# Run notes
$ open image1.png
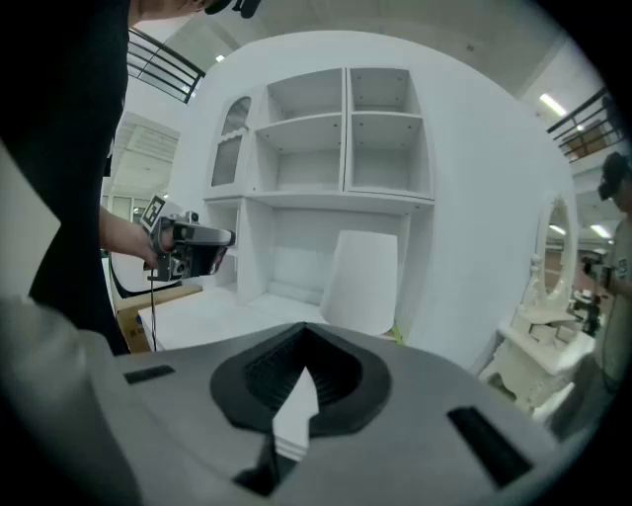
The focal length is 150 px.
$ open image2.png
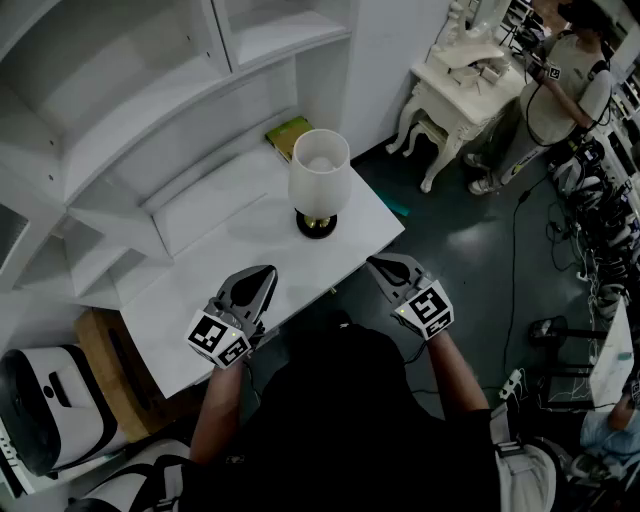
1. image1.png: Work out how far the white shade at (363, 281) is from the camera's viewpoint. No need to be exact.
234 millimetres
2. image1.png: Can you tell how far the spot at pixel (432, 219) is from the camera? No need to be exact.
400 millimetres
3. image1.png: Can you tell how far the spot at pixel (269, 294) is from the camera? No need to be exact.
827 millimetres
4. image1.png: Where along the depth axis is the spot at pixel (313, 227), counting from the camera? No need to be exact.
761 millimetres
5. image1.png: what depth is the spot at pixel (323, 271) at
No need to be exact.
770 millimetres
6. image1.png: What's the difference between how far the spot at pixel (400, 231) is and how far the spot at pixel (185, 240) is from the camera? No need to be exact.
463 millimetres
